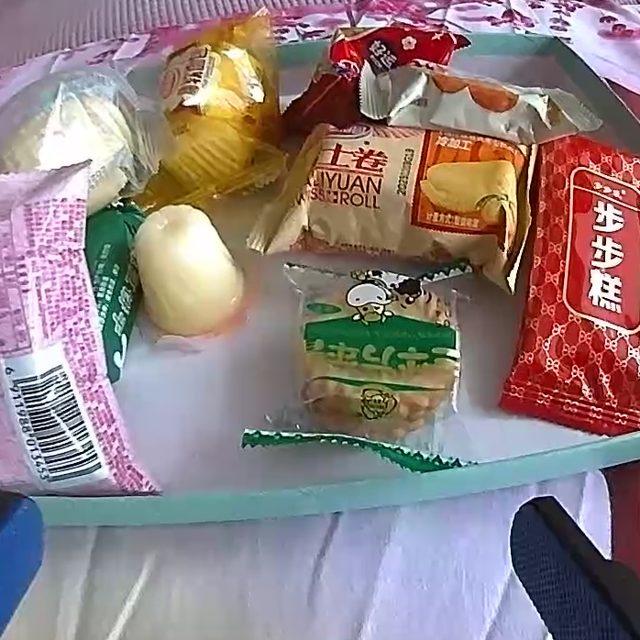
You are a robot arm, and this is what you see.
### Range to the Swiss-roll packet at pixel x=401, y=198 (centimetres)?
About 17.3 cm.

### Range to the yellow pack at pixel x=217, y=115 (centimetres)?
About 21.1 cm.

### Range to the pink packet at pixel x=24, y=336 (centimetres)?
About 13.2 cm.

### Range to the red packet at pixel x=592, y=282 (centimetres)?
About 16.4 cm.

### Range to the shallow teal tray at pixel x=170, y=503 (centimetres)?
About 14.6 cm.

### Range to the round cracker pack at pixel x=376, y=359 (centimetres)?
About 15.6 cm.

